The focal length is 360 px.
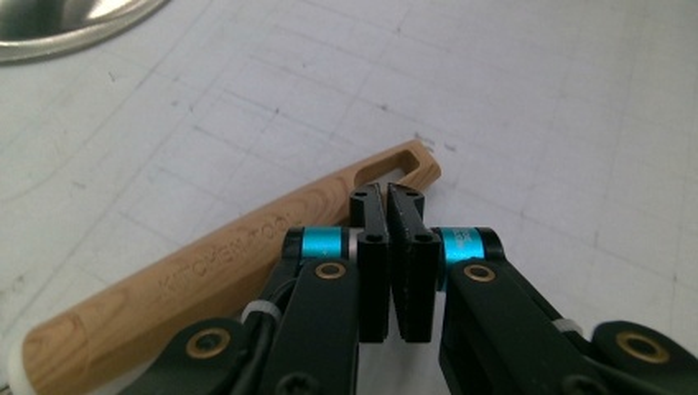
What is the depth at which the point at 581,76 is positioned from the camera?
0.476ft

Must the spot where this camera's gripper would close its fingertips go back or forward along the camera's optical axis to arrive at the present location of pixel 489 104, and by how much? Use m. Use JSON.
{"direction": "forward", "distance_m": 0.025}

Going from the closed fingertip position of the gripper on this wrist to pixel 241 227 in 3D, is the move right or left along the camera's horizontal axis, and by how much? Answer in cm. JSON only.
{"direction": "left", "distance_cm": 3.8}

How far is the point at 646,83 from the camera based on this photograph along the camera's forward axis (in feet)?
0.472

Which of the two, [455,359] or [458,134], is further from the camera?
[458,134]

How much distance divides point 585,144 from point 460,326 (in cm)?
10.7

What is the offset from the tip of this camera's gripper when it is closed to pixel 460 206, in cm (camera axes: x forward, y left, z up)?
(0.7, -2.8, 0.4)

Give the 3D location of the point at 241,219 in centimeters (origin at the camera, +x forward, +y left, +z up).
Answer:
(9.3, 2.8, -0.6)

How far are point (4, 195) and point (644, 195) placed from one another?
220 mm

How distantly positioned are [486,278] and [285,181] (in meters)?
0.079

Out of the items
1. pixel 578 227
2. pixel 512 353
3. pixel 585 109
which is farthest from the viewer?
pixel 585 109

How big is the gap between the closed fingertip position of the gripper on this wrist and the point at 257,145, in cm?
5.3

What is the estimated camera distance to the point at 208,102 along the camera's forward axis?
0.452 ft

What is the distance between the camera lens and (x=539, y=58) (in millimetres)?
149

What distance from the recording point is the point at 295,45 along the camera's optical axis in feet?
0.494

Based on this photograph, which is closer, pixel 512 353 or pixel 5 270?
pixel 512 353

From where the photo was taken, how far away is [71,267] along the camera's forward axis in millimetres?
111

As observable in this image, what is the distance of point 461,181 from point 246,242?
0.075 meters

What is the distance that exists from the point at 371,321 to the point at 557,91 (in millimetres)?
124

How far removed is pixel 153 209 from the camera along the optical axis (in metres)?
0.119

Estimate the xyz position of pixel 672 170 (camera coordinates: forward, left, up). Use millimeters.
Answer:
(127, -116, 10)

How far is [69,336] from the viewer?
0.079 metres

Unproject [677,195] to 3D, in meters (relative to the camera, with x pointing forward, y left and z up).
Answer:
(0.123, -0.114, 0.001)

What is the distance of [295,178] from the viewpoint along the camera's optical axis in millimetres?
124

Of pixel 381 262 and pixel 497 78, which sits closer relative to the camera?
pixel 381 262

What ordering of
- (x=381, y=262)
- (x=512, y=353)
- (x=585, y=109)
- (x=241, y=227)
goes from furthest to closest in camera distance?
1. (x=585, y=109)
2. (x=241, y=227)
3. (x=381, y=262)
4. (x=512, y=353)

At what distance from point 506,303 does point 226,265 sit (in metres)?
0.065
